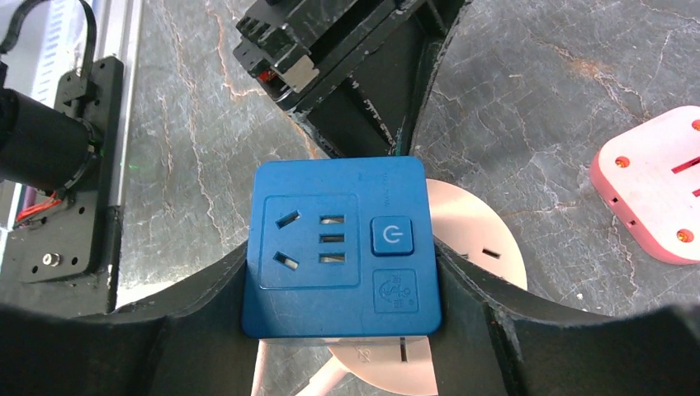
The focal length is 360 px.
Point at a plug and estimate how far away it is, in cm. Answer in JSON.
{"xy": [341, 271], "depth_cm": 10.8}
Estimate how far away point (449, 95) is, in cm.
22.3
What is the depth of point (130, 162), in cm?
29.2
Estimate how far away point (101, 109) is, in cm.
30.7
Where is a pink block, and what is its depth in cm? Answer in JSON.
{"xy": [645, 167], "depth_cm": 16.5}
